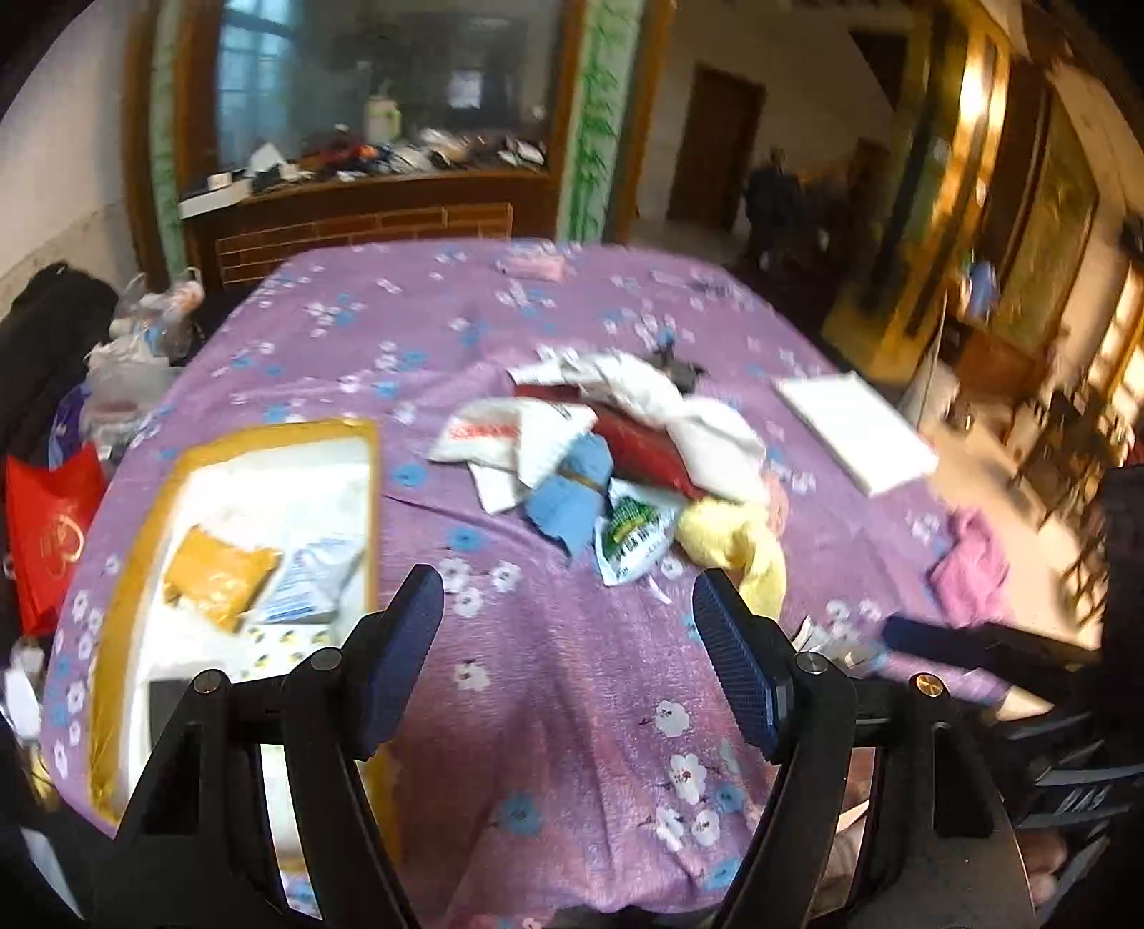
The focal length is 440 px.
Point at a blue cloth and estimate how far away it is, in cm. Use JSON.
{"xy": [562, 507], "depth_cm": 28.0}
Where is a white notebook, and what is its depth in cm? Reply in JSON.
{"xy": [879, 449], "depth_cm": 41.5}
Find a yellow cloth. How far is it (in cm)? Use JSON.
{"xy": [721, 534], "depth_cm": 27.1}
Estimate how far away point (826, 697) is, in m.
0.06
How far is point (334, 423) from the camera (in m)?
0.29
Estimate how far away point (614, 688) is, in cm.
22.4
